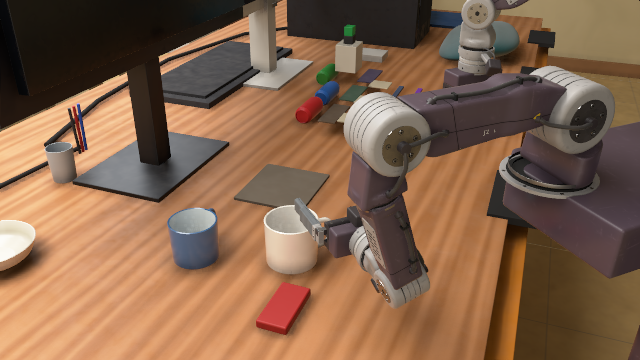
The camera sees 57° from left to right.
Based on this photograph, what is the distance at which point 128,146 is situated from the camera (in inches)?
66.39

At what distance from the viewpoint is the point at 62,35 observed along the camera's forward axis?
1123 millimetres

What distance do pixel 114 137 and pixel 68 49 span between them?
0.65 meters

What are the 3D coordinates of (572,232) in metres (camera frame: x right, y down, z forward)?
(0.363, 0.075, 0.846)

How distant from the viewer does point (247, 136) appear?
5.854 feet

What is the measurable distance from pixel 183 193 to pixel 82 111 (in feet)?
2.16

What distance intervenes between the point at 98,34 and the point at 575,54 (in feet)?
14.51

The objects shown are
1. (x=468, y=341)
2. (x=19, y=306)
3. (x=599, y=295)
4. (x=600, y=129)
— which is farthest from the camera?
(x=599, y=295)

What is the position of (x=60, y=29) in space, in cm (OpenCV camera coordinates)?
(-49.2, -28.5, 111.5)

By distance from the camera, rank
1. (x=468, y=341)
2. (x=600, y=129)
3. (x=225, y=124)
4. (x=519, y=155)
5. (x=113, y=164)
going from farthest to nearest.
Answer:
(x=225, y=124)
(x=113, y=164)
(x=468, y=341)
(x=519, y=155)
(x=600, y=129)

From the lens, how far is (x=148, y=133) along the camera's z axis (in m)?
1.54

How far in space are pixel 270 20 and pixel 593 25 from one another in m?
3.42

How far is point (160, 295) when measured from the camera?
44.26 inches

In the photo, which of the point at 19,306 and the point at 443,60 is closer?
the point at 19,306

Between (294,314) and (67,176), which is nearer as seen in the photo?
(294,314)

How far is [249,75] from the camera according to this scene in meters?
2.23

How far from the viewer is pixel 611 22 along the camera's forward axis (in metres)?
4.58

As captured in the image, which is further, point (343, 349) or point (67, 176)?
point (67, 176)

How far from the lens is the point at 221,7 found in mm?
1659

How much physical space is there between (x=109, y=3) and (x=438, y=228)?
2.831ft

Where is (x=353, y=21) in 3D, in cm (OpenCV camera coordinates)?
(15.3, -72.4, 268.8)

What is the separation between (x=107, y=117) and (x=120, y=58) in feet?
2.03

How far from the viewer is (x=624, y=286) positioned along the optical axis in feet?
7.62
